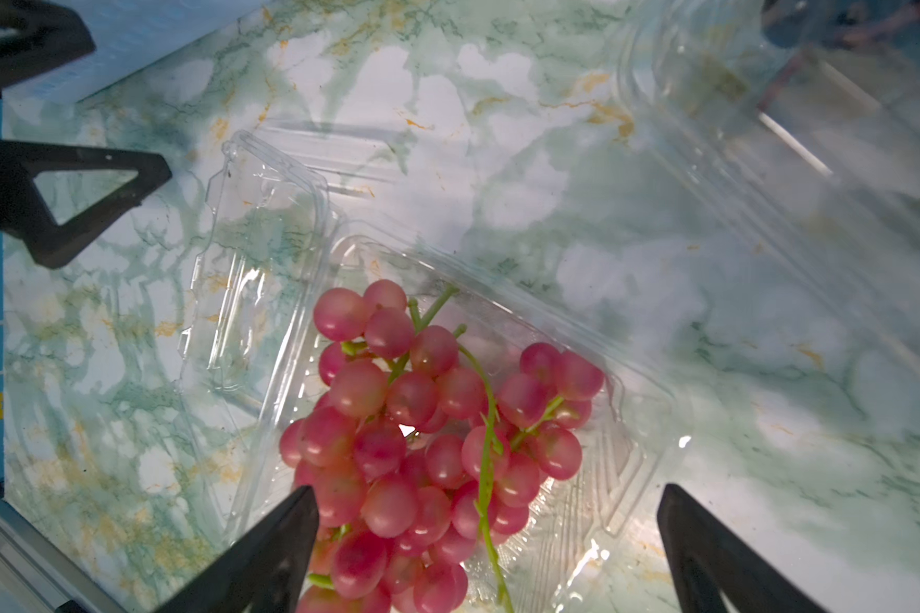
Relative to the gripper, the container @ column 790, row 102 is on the right.
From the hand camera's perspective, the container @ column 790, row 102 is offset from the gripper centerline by 9.3 centimeters up.
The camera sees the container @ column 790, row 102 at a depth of 12.4 centimeters.
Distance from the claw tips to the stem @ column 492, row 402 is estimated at 3.9 centimeters.
